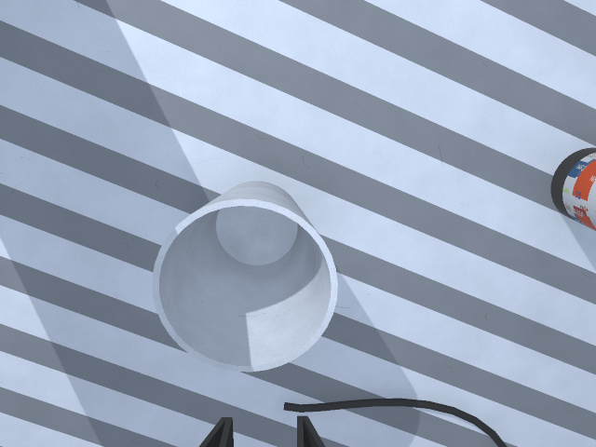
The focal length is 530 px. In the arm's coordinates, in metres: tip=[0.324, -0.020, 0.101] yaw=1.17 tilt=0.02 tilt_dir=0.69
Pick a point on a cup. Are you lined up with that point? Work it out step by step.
Cup: at (246, 280)
Where the gripper would land: (275, 251)
Offset right in the picture ~ -0.017 m
Offset up in the picture ~ -0.011 m
Picture right, in the arm's axes = (cos(yaw), sin(yaw)) = (cos(1.17), sin(1.17)) = (0.390, 0.921)
Picture up, in the arm's axes = (-sin(yaw), cos(yaw)) = (-0.921, 0.390)
Move = offset right * picture right + offset up * picture up = -0.017 * (0.390, 0.921) + (-0.011) * (-0.921, 0.390) = (0.004, -0.020) m
Target = tip + move = (0.324, -0.020) + (0.004, -0.020) = (0.328, -0.040) m
Distance to move = sqrt(0.004**2 + (-0.020)**2) = 0.02040 m
Lined up (within 0.02 m)? 0.02040 >= 0.02, so no
